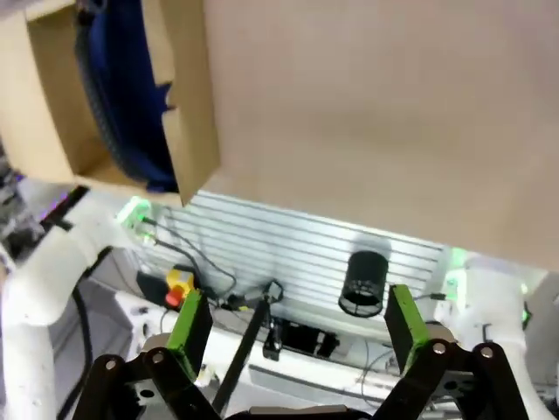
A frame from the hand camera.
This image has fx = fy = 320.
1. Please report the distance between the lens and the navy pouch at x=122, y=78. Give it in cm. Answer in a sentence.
The camera's distance to the navy pouch at x=122, y=78 comes out to 24.9 cm.
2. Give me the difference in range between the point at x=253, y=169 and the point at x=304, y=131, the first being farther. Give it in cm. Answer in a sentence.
Taking the point at x=304, y=131 as the reference, the point at x=253, y=169 is farther away by 5.3 cm.
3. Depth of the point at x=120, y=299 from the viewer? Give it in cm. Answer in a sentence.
The distance from the camera to the point at x=120, y=299 is 91.2 cm.
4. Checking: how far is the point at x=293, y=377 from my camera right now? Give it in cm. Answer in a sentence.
The point at x=293, y=377 sits 85.5 cm from the camera.
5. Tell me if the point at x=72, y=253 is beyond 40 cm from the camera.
Yes
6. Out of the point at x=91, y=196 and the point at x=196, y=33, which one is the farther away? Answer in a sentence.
Of the point at x=91, y=196 and the point at x=196, y=33, the one farther from the camera is the point at x=91, y=196.
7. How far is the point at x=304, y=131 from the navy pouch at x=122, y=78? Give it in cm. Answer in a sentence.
From the point at x=304, y=131 to the navy pouch at x=122, y=78 it is 18.6 cm.
